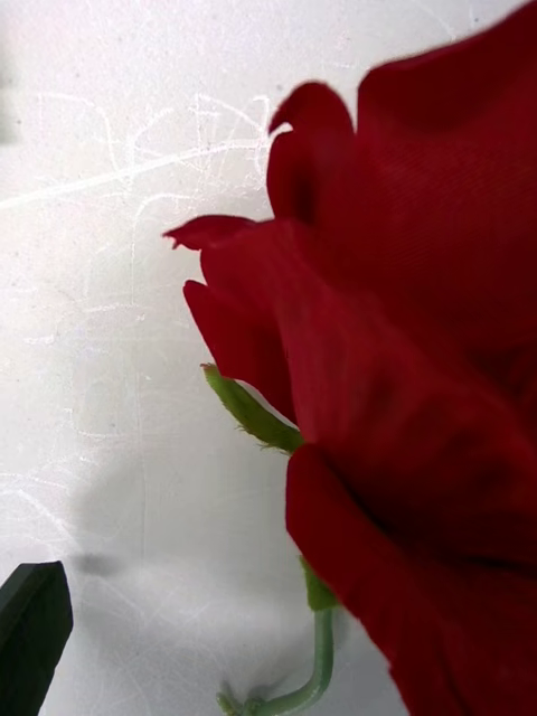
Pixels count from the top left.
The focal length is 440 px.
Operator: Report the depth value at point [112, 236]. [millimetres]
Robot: 101
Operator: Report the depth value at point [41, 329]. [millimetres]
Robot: 105
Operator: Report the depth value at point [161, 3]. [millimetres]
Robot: 93
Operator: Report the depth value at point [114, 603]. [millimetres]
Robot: 115
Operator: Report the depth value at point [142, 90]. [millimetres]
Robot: 96
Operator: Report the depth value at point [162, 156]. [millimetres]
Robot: 98
